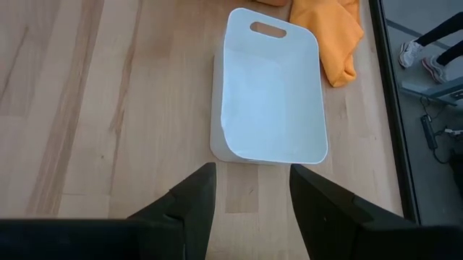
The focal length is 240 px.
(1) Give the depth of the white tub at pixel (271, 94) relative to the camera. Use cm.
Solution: 37.9 cm
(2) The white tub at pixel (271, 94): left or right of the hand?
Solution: Right
